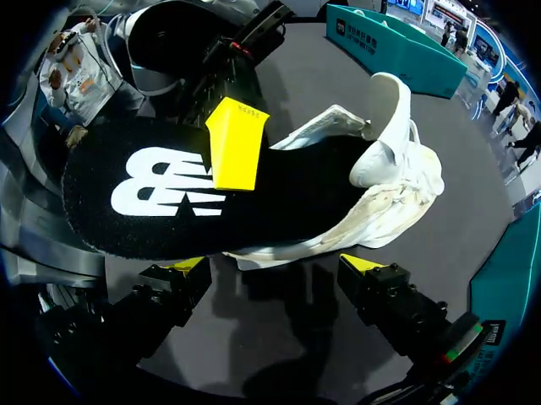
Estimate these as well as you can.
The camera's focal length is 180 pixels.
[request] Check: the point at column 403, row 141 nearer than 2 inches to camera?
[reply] no
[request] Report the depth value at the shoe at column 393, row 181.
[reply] 3.6 inches
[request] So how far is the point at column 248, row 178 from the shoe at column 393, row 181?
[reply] 3.4 inches
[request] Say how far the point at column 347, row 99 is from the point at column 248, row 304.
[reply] 13.8 inches
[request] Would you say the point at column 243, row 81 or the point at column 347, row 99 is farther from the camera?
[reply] the point at column 347, row 99
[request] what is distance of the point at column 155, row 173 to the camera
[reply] 2.2 inches
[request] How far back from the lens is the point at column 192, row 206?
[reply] 2.5 inches
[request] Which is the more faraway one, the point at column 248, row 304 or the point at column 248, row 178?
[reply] the point at column 248, row 304
